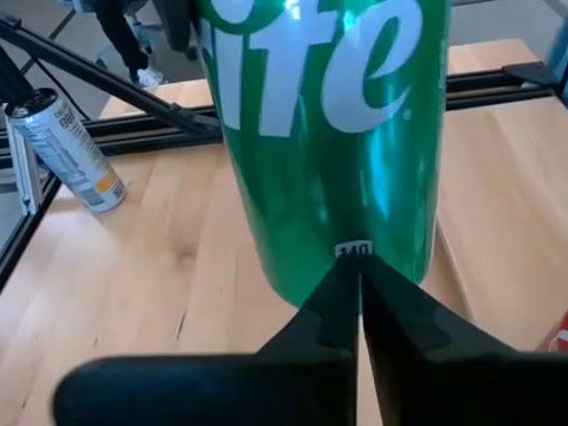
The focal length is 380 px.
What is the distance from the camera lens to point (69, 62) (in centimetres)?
50.6

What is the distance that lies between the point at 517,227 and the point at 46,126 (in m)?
0.494

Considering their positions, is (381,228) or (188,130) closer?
(381,228)

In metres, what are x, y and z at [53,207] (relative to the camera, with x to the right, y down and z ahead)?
(-0.320, -0.007, 0.562)

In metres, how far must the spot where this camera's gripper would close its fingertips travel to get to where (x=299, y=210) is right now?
0.026

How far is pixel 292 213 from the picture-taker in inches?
4.68

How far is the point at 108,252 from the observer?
0.486 m

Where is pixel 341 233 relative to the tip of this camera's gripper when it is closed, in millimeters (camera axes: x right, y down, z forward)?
(-2, -12, 9)

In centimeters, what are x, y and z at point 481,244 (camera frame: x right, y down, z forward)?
(18.6, 3.0, 34.6)

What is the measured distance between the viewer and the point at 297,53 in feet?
0.308

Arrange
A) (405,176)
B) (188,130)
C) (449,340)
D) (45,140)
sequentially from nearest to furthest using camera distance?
(449,340) < (405,176) < (45,140) < (188,130)

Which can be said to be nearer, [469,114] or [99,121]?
[469,114]

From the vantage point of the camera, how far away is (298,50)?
9.3 centimetres

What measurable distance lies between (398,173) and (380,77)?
28 millimetres

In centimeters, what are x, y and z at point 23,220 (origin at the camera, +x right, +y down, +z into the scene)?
(-34.6, 1.0, 54.0)

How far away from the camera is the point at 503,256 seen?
334 millimetres

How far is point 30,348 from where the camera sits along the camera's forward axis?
41.4 cm

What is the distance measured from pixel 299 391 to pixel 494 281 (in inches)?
13.36

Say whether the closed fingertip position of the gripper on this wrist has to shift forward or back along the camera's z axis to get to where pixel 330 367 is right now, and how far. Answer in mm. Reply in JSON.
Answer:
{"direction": "back", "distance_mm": 73}

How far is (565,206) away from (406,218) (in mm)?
343

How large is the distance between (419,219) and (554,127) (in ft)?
1.428

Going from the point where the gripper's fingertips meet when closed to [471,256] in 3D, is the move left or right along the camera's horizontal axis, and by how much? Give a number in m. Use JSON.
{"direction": "right", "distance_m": 0.153}

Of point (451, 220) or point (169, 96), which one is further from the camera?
point (169, 96)

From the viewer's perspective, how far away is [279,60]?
0.096 meters

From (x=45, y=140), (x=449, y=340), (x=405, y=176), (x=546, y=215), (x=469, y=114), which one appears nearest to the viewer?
(x=449, y=340)

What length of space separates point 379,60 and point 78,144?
0.448 meters

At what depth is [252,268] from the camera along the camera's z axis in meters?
0.431
